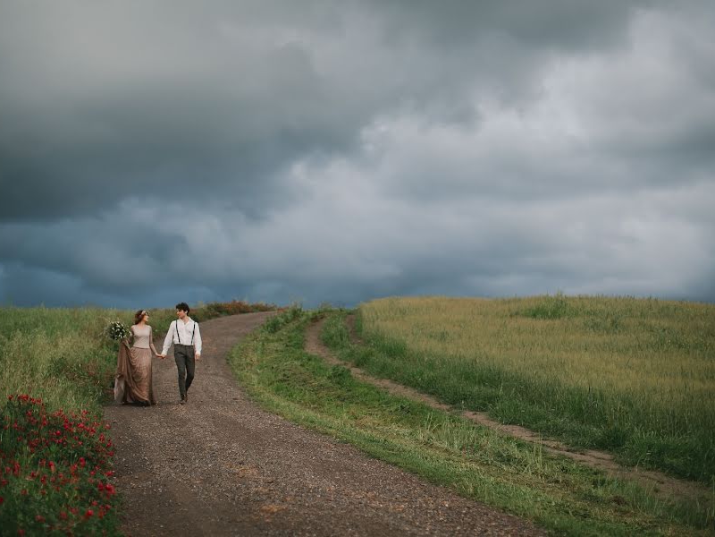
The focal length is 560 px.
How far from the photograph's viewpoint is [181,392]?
16.7 metres

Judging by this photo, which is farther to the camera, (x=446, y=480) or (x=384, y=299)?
(x=384, y=299)

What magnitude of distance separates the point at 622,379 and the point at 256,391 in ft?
40.1

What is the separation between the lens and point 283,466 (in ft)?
34.1

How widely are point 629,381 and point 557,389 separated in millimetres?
2187

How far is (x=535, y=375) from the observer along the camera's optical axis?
18.4 meters

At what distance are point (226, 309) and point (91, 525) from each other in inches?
1338

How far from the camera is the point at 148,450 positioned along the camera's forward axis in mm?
11430

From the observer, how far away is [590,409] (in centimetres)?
1588

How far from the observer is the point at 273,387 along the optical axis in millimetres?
21319

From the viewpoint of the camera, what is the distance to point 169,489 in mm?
9162

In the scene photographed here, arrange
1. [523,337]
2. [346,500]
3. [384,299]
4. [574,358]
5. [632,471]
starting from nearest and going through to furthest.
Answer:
[346,500]
[632,471]
[574,358]
[523,337]
[384,299]

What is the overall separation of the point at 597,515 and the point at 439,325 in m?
20.9

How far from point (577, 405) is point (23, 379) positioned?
50.1 feet

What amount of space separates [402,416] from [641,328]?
55.8 ft

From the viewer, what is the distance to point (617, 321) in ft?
99.1

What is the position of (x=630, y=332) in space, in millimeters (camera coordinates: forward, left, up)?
(27840, -13553, -3187)

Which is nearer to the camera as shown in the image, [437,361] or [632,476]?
[632,476]

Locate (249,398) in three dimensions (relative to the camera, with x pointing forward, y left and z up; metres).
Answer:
(18.31, 3.57, -4.31)

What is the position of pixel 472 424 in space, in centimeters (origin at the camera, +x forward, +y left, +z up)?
(1601, -329, -449)

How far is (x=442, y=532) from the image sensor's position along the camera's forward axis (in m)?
7.61

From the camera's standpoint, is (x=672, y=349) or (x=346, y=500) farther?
(x=672, y=349)

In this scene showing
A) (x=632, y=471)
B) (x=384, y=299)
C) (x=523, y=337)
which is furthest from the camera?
(x=384, y=299)
